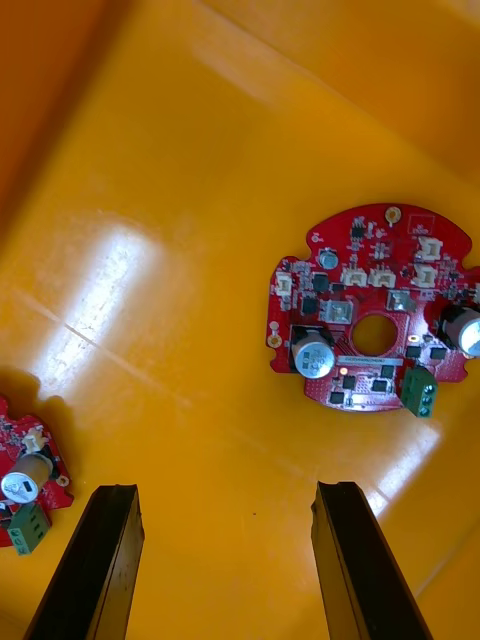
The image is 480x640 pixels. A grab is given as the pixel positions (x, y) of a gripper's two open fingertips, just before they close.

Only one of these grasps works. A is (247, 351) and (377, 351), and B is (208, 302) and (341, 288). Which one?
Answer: A

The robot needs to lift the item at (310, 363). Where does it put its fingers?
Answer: [[268, 366], [359, 329]]

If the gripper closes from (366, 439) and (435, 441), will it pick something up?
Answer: No

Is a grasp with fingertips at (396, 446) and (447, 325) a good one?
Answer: No

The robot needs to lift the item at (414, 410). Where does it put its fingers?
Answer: [[381, 383], [451, 392]]

